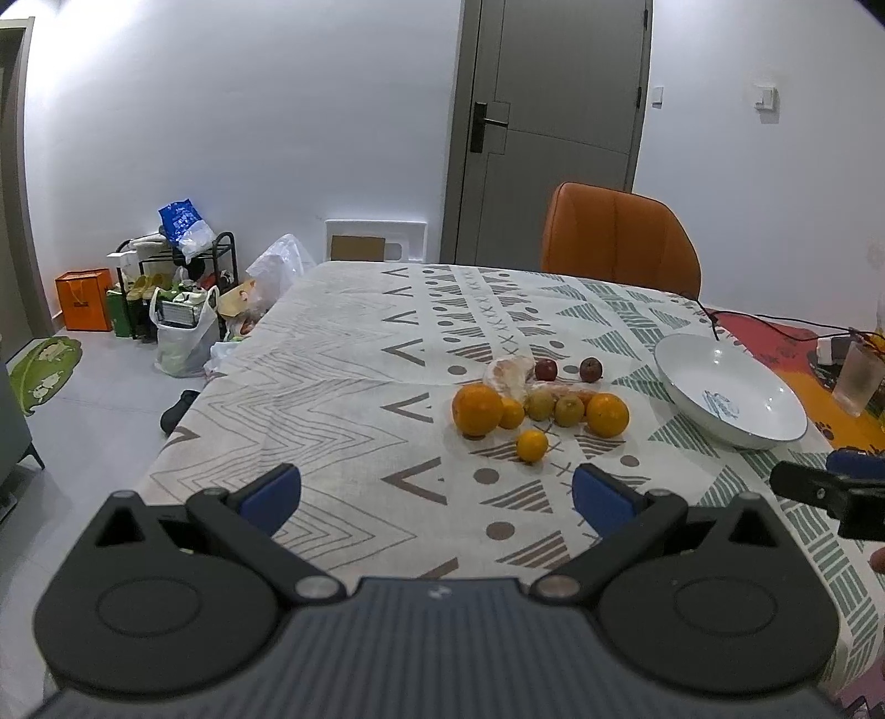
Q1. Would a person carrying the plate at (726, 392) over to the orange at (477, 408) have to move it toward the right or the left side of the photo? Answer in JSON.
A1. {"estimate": "left"}

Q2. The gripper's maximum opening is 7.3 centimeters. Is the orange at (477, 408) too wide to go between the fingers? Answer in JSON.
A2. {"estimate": false}

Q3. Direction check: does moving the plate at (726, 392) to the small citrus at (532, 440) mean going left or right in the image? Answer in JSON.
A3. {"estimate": "left"}

